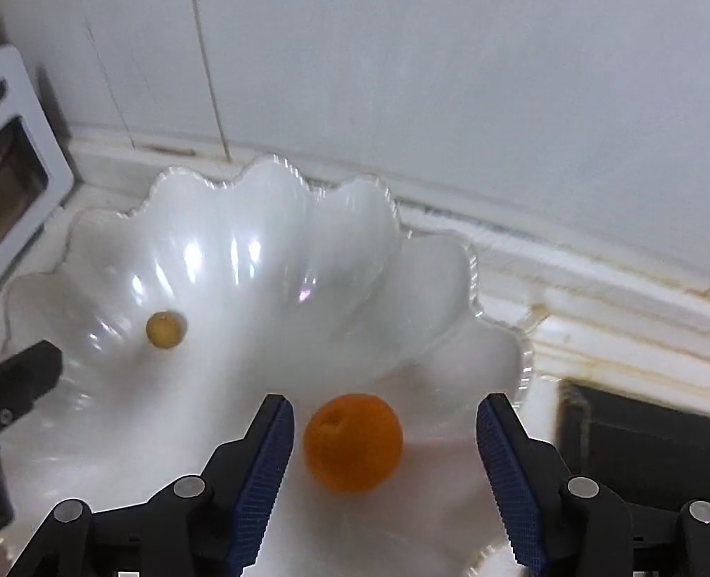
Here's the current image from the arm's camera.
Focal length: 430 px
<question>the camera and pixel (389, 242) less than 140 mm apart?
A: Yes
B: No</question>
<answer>B</answer>
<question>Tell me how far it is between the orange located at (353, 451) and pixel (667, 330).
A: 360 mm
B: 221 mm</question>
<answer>B</answer>
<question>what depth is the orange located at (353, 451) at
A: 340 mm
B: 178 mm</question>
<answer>B</answer>
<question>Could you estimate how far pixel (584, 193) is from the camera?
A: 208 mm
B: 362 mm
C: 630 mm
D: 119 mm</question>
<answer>A</answer>
